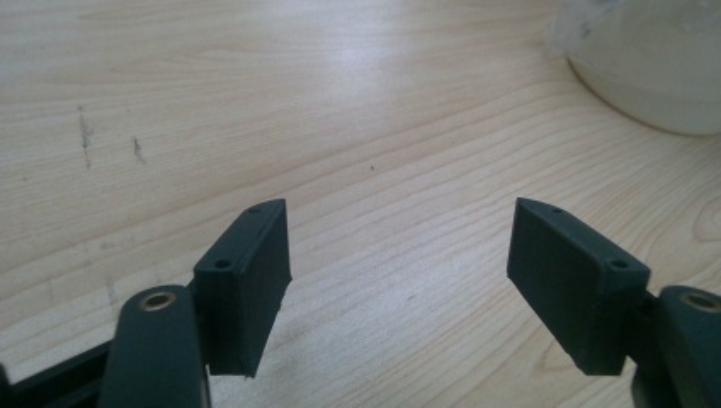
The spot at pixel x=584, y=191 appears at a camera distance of 21 centimeters.
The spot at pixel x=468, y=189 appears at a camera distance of 19 centimeters.
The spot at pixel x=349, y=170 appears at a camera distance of 19 centimeters.
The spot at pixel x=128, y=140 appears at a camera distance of 18 centimeters.
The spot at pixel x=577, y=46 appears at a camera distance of 25 centimeters.
